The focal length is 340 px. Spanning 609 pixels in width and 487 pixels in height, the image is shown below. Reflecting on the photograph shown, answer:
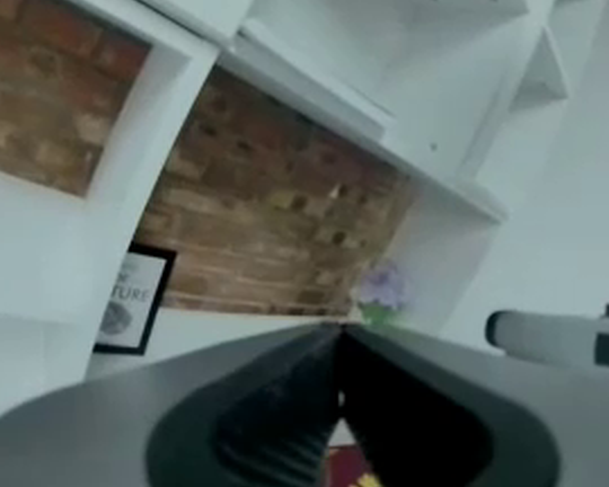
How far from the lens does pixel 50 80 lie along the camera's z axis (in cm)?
38.7

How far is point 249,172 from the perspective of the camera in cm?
64.1

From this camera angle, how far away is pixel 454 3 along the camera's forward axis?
0.48 meters

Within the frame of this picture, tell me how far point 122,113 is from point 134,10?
0.25 m

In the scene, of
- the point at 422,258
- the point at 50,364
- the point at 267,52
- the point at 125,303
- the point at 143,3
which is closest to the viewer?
the point at 143,3

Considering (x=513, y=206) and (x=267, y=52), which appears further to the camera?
(x=513, y=206)

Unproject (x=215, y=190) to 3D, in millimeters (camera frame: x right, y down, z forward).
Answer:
(-167, -95, 624)

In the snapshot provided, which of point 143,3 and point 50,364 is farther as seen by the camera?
point 50,364

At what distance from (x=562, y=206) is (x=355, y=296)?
2.065 feet

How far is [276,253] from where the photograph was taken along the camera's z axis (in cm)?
79.1

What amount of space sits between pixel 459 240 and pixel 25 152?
0.86 metres

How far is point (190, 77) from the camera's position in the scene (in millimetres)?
218

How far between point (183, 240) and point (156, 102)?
1.379 ft

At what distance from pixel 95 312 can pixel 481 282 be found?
0.88 meters

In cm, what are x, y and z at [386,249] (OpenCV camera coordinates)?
(22.1, 1.9, 90.9)

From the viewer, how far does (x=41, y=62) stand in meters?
0.37

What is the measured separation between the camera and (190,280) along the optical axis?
2.307 ft

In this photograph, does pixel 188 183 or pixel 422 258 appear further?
pixel 422 258

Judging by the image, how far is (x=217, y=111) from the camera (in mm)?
541

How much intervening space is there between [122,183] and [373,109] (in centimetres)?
23.2

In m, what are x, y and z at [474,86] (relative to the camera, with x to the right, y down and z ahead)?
(0.274, -0.243, 0.463)

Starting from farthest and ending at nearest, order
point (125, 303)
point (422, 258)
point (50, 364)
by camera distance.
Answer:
point (422, 258), point (125, 303), point (50, 364)

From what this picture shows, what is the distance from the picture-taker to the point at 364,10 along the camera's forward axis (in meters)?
0.50
